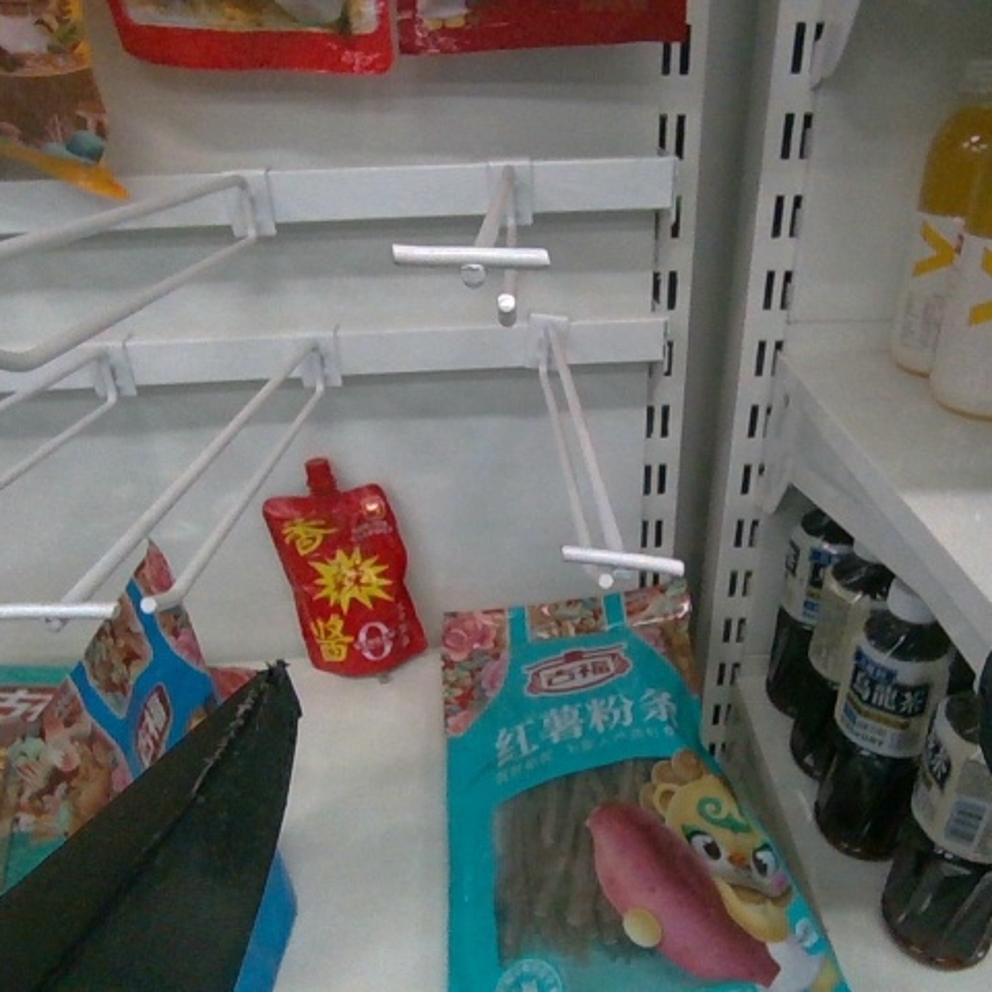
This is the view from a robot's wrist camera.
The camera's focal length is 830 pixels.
The teal noodle packet at pixel (623, 825): how far above or below the gripper axis, as the wrist camera sees it in cm? Just the number. Count down as positive.
Answer:
31.5
Distance the end effector must still advance to draw even with the teal noodle packet at pixel (623, 825) in cm? Just the number.
Answer:
23.9
